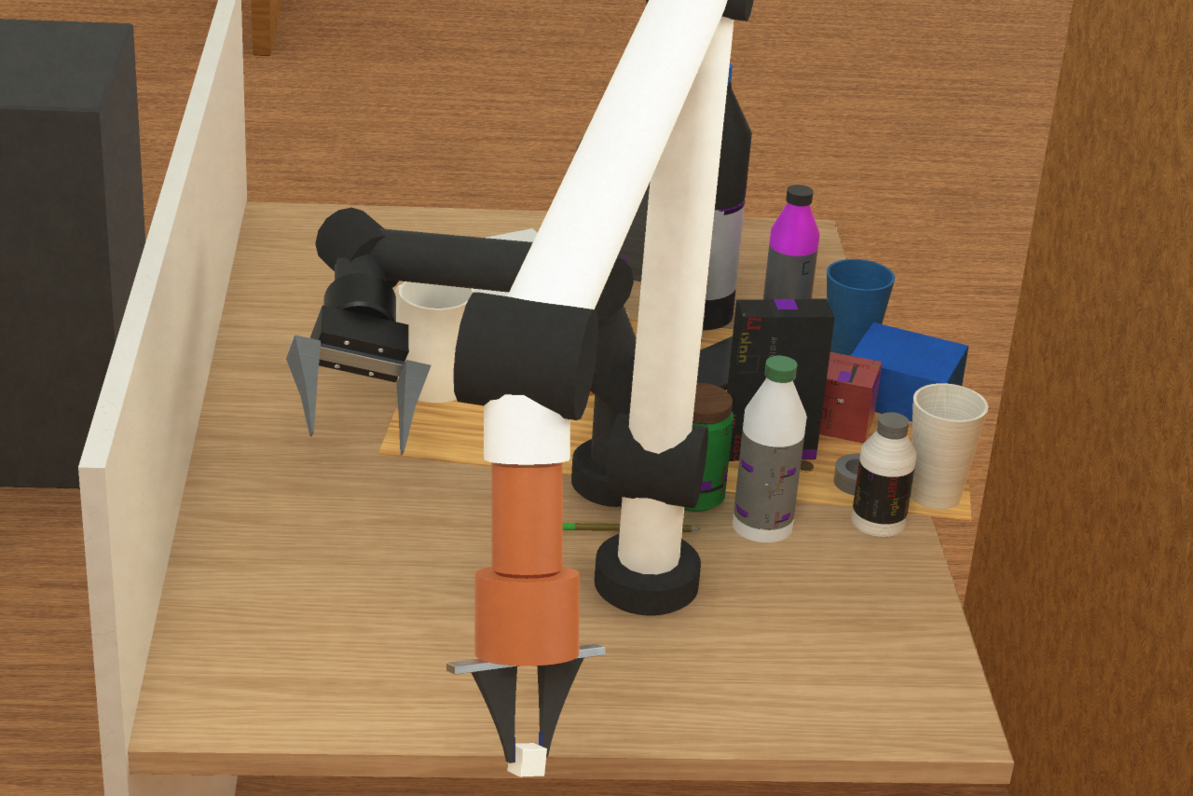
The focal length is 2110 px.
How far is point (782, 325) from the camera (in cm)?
213.1
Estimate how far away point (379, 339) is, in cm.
202.0
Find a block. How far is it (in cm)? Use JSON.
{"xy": [528, 761], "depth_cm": 143.3}
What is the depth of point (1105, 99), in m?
2.47
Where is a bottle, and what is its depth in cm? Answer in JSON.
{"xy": [770, 456], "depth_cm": 203.5}
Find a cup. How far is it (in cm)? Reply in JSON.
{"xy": [944, 442], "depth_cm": 210.2}
